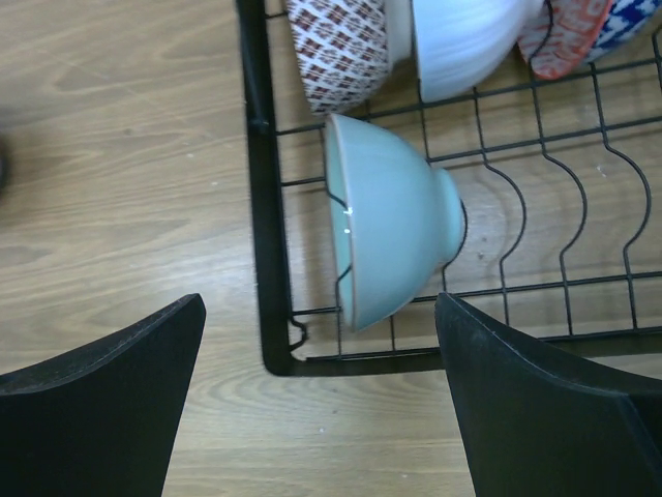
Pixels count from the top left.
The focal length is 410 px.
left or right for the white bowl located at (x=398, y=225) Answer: right
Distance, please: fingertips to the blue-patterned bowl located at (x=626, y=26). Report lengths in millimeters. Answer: about 201mm
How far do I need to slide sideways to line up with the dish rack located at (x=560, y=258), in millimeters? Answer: 156mm right
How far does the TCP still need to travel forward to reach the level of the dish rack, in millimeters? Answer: about 85mm
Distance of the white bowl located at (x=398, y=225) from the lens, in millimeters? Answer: about 180mm
